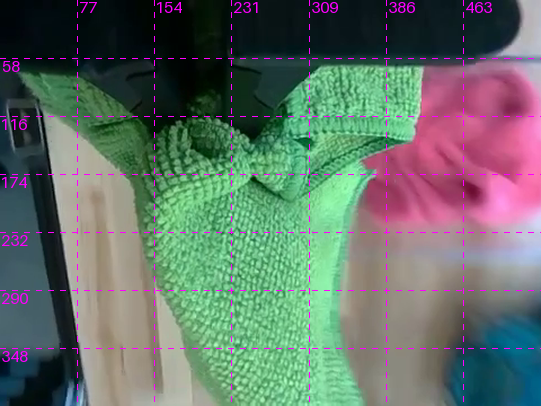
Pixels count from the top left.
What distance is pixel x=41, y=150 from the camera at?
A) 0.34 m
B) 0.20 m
A) 0.34 m
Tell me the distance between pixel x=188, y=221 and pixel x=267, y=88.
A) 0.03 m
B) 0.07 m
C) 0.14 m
A) 0.03 m
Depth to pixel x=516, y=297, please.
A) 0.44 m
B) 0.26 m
A) 0.44 m
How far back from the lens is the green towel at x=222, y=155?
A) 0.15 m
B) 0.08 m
B) 0.08 m
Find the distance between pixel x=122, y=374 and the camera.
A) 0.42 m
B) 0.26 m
A) 0.42 m
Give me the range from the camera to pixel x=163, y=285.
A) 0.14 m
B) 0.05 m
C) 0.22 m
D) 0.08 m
D) 0.08 m
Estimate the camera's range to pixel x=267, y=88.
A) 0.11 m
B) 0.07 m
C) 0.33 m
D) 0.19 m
B) 0.07 m
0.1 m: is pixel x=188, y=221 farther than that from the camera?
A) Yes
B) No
B) No
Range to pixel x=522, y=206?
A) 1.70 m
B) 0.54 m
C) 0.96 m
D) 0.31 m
D) 0.31 m
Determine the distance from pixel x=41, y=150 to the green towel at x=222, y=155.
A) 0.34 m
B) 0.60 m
A) 0.34 m
